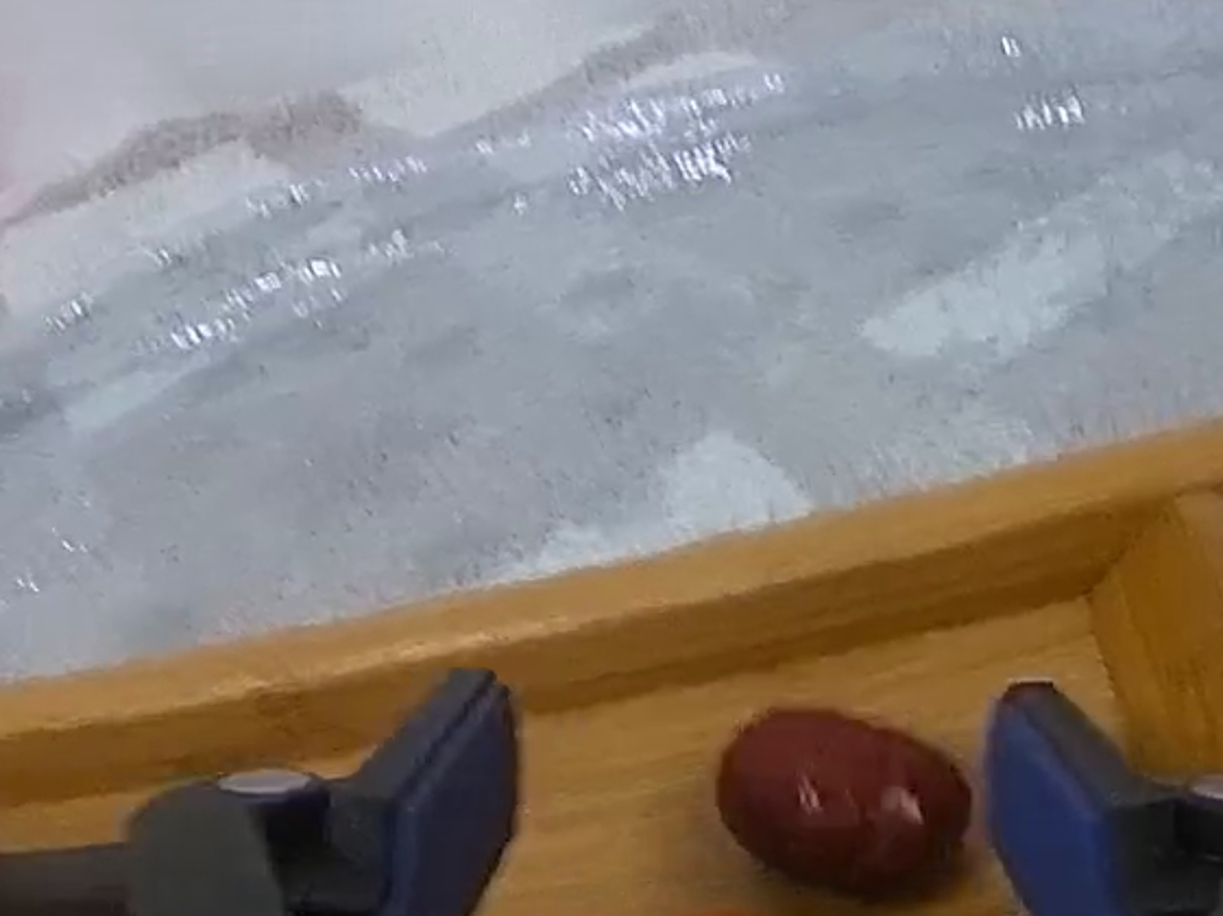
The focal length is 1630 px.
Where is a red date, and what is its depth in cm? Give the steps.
Position in the image: (844, 803)
Edges: (820, 892), (864, 718)
Size in the image = sqrt((864 - 820)^2 + (892 - 718)^2) = 179 px
Physical size ≈ 2.1 cm
Distance = focal length * physical size / size in the image = 1630 * 2.1 / 179 = 19.1 cm
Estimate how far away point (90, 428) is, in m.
0.35
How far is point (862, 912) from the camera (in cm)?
18.4
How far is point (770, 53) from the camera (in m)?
0.43
